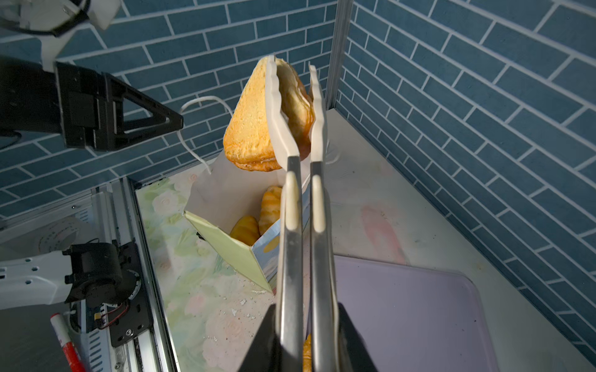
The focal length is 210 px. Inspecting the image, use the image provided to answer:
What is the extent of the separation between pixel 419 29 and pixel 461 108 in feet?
0.647

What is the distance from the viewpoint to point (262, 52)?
1.913 ft

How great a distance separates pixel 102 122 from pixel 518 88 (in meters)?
0.614

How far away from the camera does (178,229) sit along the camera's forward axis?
0.544 metres

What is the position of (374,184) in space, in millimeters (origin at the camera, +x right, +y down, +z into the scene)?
(217, -29, 637)

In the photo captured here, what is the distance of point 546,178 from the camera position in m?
0.390

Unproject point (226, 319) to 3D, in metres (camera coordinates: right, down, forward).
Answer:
(-0.164, 0.249, 0.447)

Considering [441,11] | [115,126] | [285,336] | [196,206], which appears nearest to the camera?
[285,336]

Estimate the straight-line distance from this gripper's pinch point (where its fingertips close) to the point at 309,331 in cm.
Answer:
26.7

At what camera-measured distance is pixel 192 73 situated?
523 mm

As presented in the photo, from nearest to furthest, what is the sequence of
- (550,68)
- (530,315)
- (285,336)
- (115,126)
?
1. (285,336)
2. (115,126)
3. (550,68)
4. (530,315)

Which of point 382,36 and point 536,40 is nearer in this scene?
point 536,40

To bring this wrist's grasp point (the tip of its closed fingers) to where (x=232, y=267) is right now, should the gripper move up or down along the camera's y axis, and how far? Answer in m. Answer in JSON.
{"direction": "down", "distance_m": 0.112}

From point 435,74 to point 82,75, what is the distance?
1.997 feet

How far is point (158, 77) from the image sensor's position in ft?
1.610

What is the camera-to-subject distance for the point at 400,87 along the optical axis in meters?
0.575

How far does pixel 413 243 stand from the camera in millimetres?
552

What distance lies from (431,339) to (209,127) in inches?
30.04

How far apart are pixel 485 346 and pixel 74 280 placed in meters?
0.769

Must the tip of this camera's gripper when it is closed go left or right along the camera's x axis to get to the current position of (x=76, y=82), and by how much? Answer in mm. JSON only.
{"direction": "left", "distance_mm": 189}

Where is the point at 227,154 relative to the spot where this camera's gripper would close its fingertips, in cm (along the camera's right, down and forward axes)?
(-7.6, -8.9, 11.8)

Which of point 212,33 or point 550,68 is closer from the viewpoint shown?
point 550,68

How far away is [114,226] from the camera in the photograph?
0.538m

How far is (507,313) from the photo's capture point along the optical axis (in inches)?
18.61

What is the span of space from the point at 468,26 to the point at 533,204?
0.354 metres

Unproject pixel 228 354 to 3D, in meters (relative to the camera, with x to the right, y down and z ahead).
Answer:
(-0.150, 0.298, 0.417)
